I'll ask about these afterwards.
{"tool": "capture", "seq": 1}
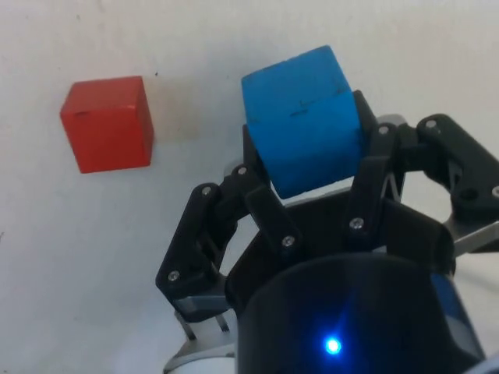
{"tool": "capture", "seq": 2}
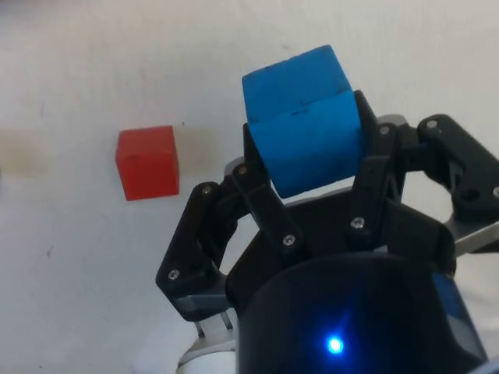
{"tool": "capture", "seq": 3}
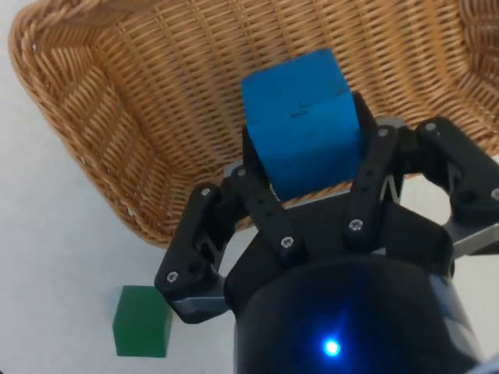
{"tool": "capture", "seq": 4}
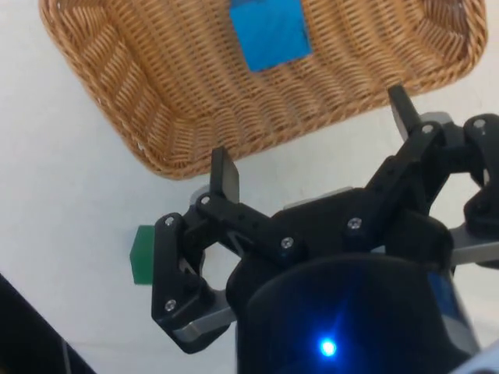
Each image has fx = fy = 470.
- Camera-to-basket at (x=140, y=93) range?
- Around 42.2 centimetres
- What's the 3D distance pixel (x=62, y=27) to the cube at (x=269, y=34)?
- Around 15.5 centimetres
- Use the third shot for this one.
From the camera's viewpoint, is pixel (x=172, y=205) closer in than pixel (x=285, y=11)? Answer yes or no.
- No
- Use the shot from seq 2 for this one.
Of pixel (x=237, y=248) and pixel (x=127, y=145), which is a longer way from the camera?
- Pixel (x=237, y=248)
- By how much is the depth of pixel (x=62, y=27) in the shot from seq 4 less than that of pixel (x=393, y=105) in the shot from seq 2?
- 11.6 centimetres
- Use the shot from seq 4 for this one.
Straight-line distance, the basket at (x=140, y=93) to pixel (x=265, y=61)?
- Around 12.6 centimetres
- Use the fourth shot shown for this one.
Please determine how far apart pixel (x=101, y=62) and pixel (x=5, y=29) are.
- Around 10.5 centimetres
